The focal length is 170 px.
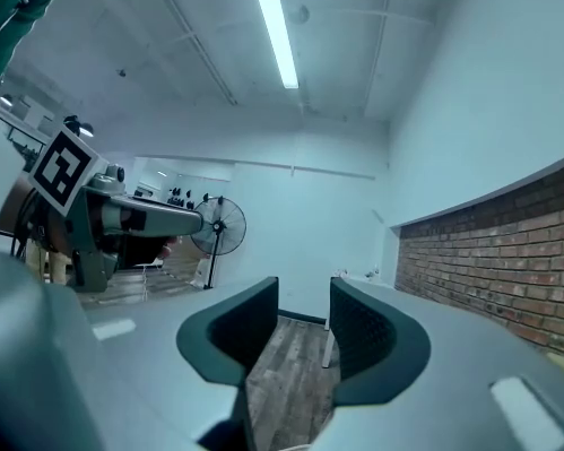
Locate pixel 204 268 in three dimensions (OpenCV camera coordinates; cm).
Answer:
(-126.5, 71.5, 272.9)

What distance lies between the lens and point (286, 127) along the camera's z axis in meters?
2.497

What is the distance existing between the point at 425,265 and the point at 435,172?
2.631 ft

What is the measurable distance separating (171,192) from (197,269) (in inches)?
163.11

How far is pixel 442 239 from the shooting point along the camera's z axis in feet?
3.236

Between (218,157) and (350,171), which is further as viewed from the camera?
(218,157)

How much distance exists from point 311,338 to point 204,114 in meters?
4.227

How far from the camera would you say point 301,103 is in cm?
215.0

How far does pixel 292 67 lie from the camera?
1344 millimetres

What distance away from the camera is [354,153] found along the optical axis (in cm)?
218.0

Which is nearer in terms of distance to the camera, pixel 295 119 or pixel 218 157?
pixel 295 119

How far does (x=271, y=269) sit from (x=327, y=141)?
2.030m

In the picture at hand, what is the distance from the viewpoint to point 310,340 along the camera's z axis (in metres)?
1.716

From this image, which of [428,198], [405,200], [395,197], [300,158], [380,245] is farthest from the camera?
[300,158]

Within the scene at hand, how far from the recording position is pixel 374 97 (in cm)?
166.5

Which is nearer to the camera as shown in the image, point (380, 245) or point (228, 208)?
point (380, 245)

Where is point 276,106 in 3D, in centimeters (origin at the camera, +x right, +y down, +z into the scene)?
(-15.3, -208.1, 258.2)

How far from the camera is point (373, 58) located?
3.909 ft

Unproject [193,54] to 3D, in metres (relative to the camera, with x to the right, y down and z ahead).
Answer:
(-1.566, -2.643, 1.817)

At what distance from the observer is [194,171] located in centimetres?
511.8

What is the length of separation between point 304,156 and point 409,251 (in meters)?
1.881

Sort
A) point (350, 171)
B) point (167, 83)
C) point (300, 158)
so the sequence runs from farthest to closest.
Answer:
point (167, 83), point (300, 158), point (350, 171)

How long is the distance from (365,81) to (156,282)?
4038mm
